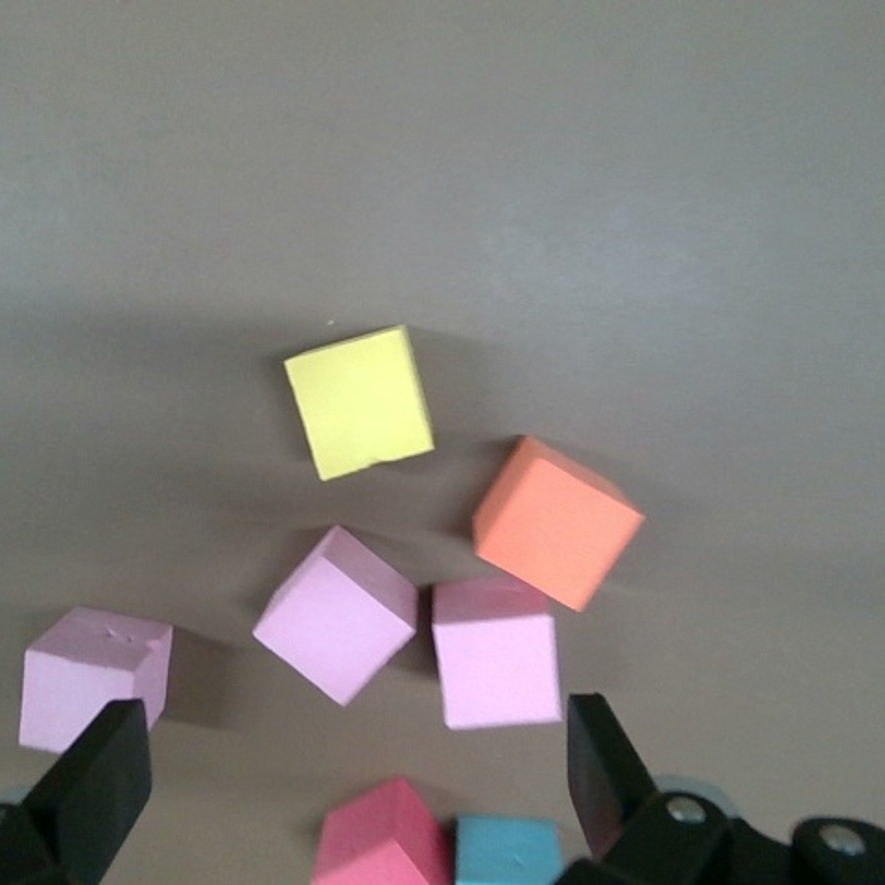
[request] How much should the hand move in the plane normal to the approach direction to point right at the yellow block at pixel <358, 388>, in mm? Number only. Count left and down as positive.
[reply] (11, -66)
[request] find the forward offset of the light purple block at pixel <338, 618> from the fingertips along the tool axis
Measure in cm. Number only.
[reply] 20.3
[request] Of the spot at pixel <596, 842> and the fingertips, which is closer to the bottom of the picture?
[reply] The spot at pixel <596, 842>
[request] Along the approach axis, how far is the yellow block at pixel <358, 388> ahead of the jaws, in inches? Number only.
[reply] 7.6
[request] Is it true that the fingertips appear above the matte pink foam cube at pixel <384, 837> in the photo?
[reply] Yes
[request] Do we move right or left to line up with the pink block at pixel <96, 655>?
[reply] left
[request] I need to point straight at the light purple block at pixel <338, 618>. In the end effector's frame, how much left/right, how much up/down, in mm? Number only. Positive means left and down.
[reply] (23, 54)
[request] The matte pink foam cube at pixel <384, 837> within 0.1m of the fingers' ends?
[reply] No
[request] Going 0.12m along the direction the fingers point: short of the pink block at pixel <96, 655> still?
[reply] Yes
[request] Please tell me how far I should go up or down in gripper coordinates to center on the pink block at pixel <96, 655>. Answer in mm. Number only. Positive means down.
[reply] 83
